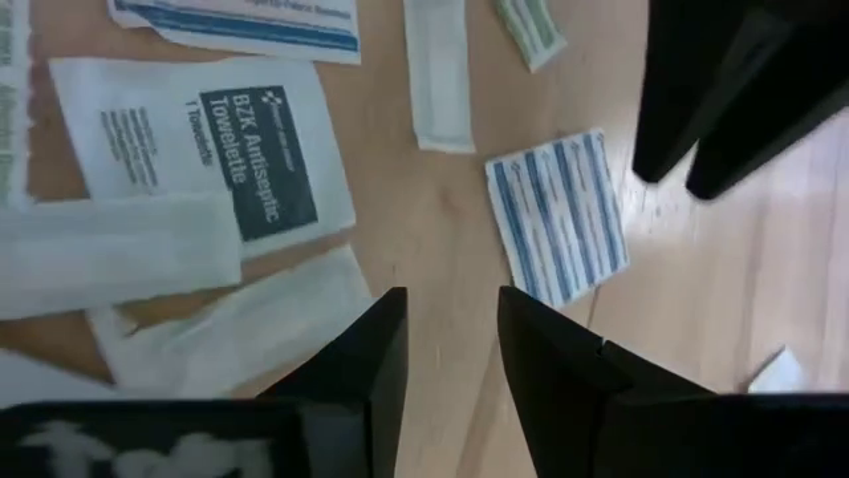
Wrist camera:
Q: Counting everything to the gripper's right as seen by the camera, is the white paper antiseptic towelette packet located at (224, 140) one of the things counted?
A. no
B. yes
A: A
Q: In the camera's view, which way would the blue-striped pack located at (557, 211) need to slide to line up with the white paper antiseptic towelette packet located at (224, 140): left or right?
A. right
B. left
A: B
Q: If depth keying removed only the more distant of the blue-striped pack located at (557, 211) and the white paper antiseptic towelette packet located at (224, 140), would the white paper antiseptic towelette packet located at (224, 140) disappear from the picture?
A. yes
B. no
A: B
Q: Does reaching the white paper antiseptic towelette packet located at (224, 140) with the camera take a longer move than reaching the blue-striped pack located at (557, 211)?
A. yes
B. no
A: B
